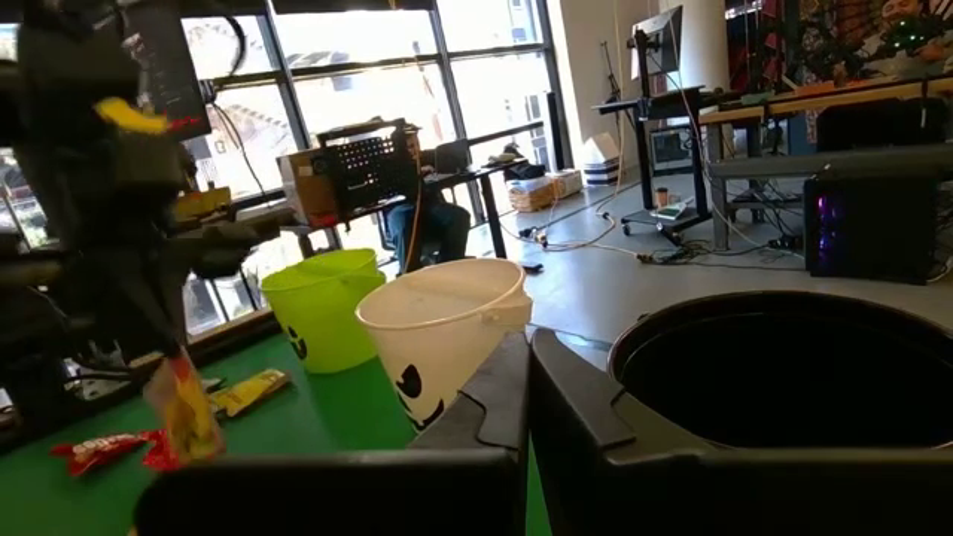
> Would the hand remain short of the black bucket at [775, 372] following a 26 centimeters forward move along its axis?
No
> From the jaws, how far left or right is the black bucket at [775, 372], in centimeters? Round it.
right by 16
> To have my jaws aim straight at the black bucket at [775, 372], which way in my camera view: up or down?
down
